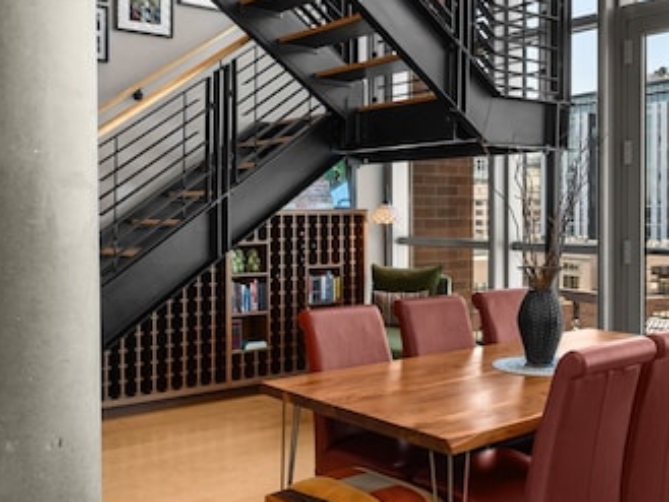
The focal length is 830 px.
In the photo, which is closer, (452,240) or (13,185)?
(13,185)

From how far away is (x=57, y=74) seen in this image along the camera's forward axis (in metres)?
2.80

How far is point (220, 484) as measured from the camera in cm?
433

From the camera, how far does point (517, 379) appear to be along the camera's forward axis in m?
3.26

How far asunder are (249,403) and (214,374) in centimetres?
35

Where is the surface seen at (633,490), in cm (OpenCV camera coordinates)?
(100, 80, 277)

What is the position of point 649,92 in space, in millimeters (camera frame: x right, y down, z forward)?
(2050, -1032, 5286)

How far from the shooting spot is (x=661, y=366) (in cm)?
268

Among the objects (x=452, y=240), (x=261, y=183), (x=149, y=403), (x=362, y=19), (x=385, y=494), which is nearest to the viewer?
(x=385, y=494)

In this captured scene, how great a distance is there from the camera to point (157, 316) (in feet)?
19.6

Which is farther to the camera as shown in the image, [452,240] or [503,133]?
[452,240]

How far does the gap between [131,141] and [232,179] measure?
161 centimetres

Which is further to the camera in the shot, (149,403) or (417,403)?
(149,403)

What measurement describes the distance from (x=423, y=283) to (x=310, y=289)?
3.11 ft

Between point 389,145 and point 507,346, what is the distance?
4.94 feet

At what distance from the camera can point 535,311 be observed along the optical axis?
3.51 m

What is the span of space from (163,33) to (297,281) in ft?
7.24

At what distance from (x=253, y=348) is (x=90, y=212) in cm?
366

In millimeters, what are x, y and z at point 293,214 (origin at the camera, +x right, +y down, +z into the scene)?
(-325, -298, 6676)

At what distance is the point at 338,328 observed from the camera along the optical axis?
3.62m

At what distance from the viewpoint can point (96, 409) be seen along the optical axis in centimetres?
299

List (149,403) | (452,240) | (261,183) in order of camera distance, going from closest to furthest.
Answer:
(261,183) < (149,403) < (452,240)

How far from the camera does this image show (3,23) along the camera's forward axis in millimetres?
2713
